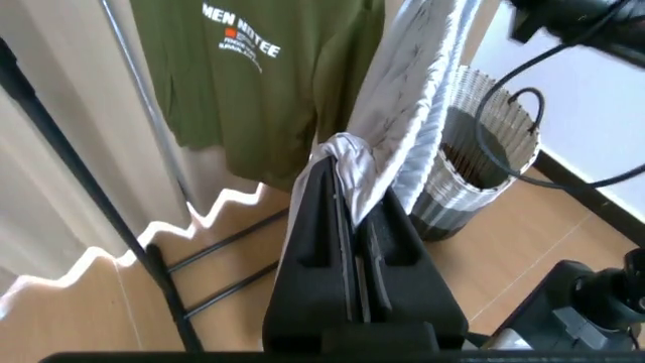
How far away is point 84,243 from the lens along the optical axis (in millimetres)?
1000

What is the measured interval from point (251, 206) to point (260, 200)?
0.041 meters

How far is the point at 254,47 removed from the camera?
0.539 m

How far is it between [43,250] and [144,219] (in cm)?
25.7

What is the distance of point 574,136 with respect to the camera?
1.271 meters

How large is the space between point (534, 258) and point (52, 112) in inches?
58.36

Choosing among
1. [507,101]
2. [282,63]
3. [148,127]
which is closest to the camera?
[282,63]

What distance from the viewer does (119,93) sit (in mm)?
687

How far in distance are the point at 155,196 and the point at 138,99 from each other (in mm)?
358

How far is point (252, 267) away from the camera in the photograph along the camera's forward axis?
1.057m

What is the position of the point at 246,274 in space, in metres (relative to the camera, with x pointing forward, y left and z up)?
(1.041, 0.226, -0.301)

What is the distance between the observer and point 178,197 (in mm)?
992

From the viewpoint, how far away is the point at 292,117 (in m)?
0.605

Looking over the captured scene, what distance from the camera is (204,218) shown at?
3.748ft

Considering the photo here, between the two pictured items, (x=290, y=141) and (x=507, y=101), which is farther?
(x=507, y=101)

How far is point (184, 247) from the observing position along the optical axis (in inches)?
42.72

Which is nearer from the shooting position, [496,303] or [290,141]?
[290,141]

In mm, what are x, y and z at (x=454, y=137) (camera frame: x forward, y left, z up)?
(1238, -511, 157)

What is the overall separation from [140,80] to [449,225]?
2.956 ft

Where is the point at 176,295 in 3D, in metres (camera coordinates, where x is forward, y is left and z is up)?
(0.971, 0.417, -0.345)

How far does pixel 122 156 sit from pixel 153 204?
0.214 metres

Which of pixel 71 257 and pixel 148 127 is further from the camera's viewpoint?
pixel 71 257

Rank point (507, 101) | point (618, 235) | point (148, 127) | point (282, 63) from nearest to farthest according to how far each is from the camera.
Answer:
point (282, 63) → point (148, 127) → point (507, 101) → point (618, 235)
